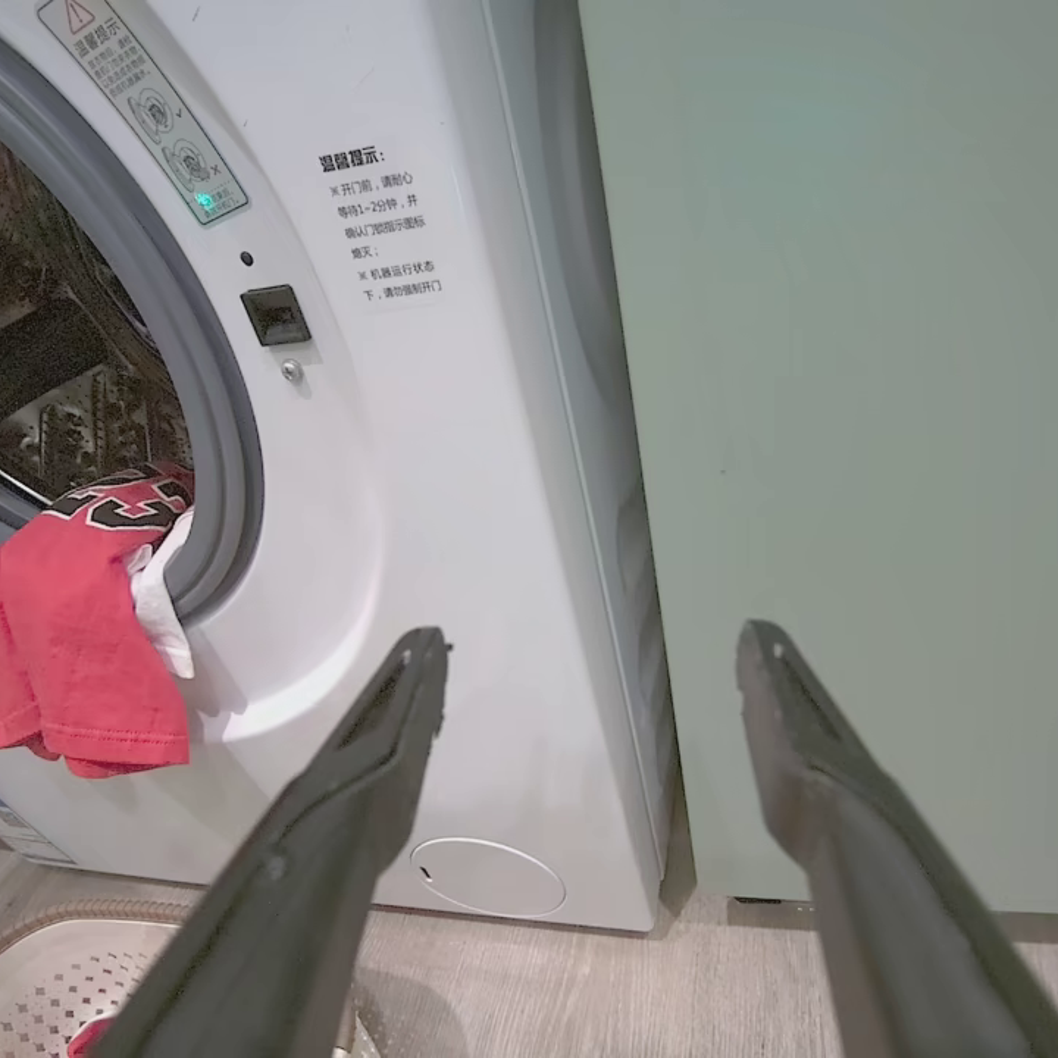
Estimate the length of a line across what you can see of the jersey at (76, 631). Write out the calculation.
Actual size ~ 17.7 cm
Opposite edges: (75, 488), (78, 774)
Apparent size = sqrt((78 - 75)**2 + (774 - 488)**2) = 286 px
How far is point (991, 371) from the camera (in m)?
0.233
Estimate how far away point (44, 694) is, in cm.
40.1
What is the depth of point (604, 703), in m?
0.364
